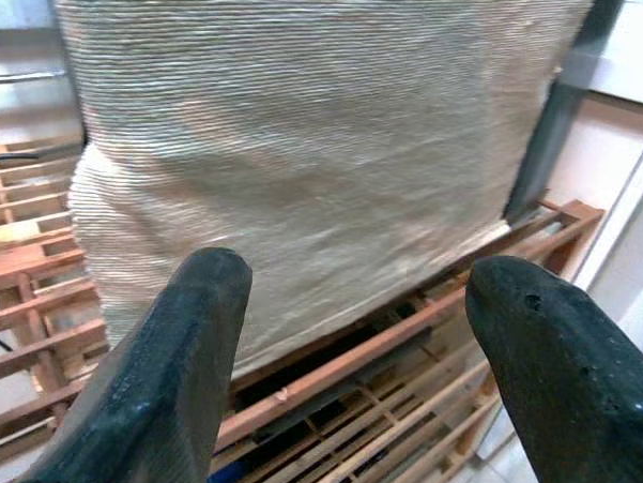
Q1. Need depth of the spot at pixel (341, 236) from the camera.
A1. 0.260 m

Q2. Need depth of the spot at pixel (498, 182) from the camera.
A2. 0.363 m

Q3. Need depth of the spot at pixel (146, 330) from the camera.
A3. 0.065 m

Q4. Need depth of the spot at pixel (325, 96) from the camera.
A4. 0.201 m

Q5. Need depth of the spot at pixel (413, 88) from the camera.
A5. 0.236 m

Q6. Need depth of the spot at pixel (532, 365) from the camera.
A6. 0.075 m

